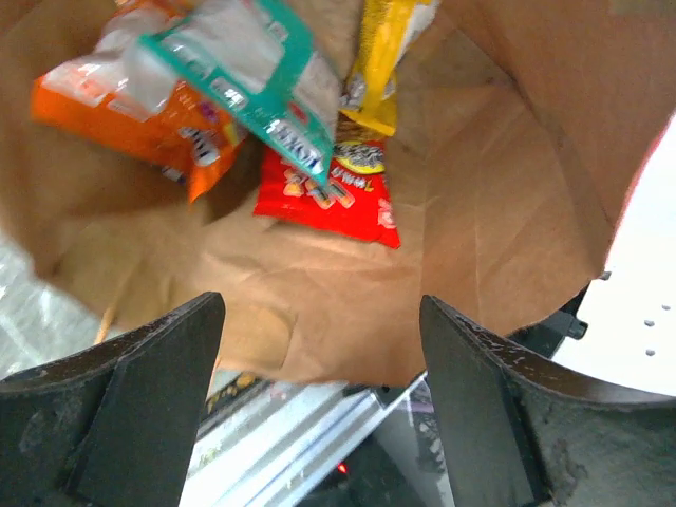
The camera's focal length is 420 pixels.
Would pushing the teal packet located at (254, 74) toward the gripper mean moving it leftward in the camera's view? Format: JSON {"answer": "no"}
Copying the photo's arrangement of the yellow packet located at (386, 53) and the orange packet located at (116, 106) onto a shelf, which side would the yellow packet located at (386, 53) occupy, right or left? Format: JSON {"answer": "right"}
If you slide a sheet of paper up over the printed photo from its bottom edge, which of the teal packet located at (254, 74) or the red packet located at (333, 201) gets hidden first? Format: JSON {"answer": "the red packet"}
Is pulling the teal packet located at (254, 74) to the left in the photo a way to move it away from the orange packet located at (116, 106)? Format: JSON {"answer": "no"}
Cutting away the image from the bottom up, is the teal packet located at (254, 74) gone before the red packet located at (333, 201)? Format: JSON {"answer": "no"}
